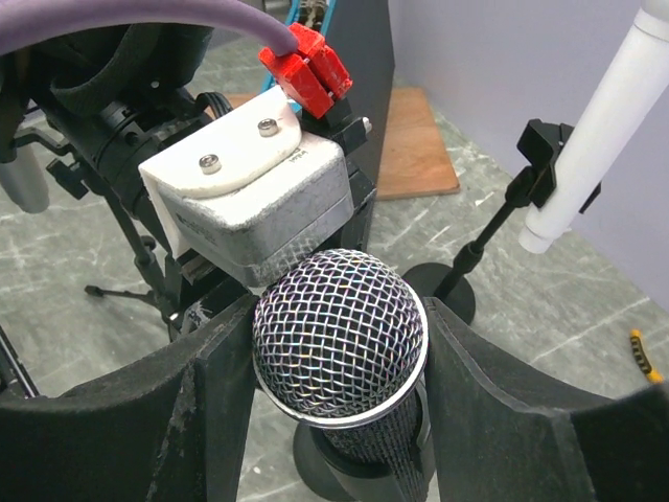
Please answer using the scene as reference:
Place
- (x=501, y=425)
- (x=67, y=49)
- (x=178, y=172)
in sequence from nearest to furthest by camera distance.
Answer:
(x=501, y=425) < (x=178, y=172) < (x=67, y=49)

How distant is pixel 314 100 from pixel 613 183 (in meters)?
0.627

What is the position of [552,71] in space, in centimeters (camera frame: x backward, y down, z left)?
(-59.4, -24.3, -29.5)

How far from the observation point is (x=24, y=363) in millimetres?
525

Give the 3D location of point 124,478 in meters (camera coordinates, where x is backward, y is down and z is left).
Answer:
(-0.064, 0.031, 0.029)

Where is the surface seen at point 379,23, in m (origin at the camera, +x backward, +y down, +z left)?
(-0.630, -0.319, -0.064)

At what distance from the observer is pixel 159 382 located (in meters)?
0.079

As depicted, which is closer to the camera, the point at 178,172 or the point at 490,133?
the point at 178,172

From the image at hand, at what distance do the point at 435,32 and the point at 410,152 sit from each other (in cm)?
19.4

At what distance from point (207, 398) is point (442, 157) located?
0.686m

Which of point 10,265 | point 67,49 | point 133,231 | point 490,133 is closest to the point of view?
point 67,49

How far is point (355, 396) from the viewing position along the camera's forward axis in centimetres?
11.7

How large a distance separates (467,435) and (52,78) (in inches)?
8.15

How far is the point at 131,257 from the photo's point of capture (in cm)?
60.0

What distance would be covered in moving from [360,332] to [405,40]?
2.509 ft

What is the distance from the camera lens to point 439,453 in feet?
0.363

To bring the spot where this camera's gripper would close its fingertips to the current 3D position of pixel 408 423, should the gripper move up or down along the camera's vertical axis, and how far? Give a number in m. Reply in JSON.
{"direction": "down", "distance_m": 0.037}

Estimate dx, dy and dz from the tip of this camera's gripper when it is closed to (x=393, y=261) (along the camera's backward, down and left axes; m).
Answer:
(-0.487, -0.003, -0.081)

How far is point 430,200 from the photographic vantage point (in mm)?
695

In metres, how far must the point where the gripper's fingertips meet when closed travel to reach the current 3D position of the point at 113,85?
0.126

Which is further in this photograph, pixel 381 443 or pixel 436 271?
pixel 436 271

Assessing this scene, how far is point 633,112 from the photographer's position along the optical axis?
10.36 inches

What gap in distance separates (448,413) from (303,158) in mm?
73

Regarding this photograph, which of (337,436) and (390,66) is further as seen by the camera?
(390,66)

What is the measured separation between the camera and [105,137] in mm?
196

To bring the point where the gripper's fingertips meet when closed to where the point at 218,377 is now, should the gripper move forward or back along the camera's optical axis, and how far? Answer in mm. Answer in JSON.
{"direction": "back", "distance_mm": 47}

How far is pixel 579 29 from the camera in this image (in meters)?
0.540
